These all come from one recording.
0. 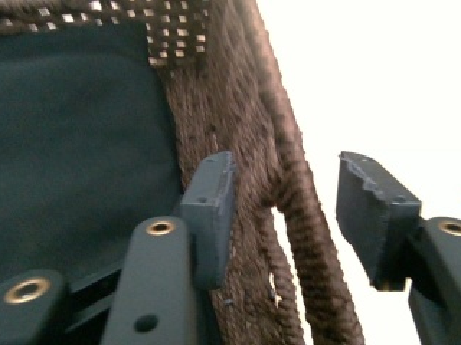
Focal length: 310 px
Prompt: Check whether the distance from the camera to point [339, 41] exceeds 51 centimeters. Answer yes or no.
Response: no

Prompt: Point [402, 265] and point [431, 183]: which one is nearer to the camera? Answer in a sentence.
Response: The closer one is point [402, 265].

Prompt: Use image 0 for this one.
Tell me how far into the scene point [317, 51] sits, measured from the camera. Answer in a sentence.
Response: That's 29.5 centimeters.

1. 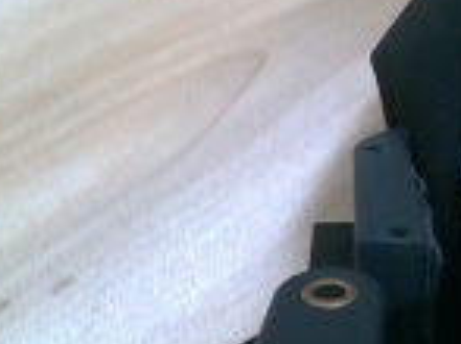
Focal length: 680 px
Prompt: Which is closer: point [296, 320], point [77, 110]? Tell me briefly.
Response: Looks like point [296, 320].

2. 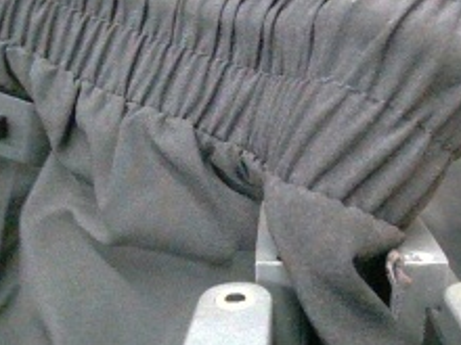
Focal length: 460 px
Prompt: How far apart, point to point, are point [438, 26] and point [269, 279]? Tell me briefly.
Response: 5.1 centimeters or so.

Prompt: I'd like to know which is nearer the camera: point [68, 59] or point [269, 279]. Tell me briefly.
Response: Point [269, 279], it seems.

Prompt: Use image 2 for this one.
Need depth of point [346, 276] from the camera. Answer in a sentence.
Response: It's 7.3 centimeters away.

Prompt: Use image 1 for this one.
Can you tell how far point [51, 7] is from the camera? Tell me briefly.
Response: Roughly 15.9 centimeters.

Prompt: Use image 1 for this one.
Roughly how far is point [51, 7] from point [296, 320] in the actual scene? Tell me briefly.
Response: 11.1 centimeters or so.

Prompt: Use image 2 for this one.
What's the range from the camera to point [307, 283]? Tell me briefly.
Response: Somewhere near 7.5 centimeters.

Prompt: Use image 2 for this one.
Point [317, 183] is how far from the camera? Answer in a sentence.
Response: It's roughly 8.2 centimeters from the lens.

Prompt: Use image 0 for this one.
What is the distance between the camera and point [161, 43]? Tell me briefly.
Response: 23.5 centimeters or so.

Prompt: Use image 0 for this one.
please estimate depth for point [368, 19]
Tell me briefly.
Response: Looks like 32.0 centimeters.

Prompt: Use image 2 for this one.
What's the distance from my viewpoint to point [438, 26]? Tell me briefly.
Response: 7.2 centimeters or so.

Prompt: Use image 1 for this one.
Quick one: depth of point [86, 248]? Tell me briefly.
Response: About 13.6 centimeters.

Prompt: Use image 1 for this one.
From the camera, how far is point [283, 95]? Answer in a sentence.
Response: I'd say 15.5 centimeters.

